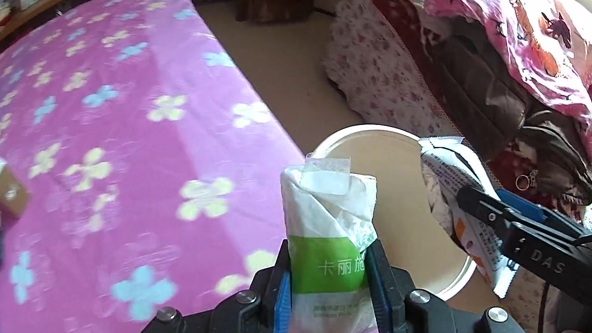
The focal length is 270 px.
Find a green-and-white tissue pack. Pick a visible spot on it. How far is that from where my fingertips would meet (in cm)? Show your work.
Where the fingertips would meet: pixel (327, 249), depth ≈ 13.1 cm
Green-and-white tissue pack: pixel (328, 202), depth ≈ 9.8 cm
Forward = object depth - fingertip depth = 9.8 - 13.1 = -3.3 cm
Right of the fingertips ≈ 0.0 cm
Down from the fingertips ≈ -2.7 cm
Straight-line distance = sqrt(forward^2 + right^2 + down^2) = sqrt((-3.3)^2 + 0.0^2 + (-2.7)^2) = 4.3 cm
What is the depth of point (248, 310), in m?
0.071
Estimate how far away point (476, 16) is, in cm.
40.0
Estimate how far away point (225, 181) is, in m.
0.184
